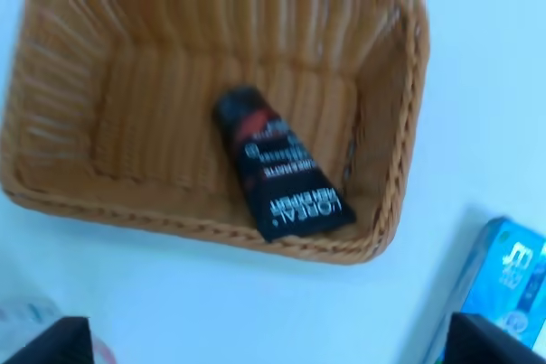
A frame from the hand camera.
How much do the fingers need to go left or right to get in line with the toothpaste box at <503, 275>? No need to be exact.
About 169 millimeters right, I think.
Would the hand remain short of the toothpaste box at <503, 275> following a 550 millimeters forward move along its axis? Yes or no?
No
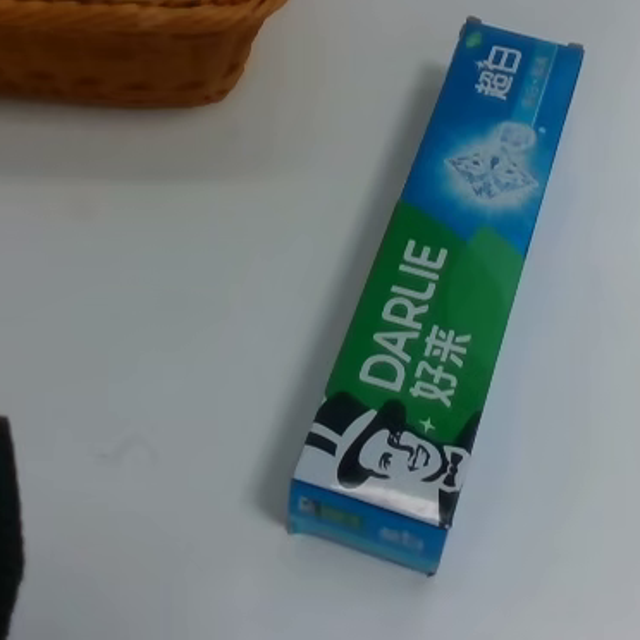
How much do the fingers need to go left or right to get in line with the toothpaste box at <384, 463>? No need to be exact.
About 16 millimeters right, I think.
Would the hand remain short of the toothpaste box at <384, 463> following a 100 millimeters forward move along its axis? Yes or no?
Yes
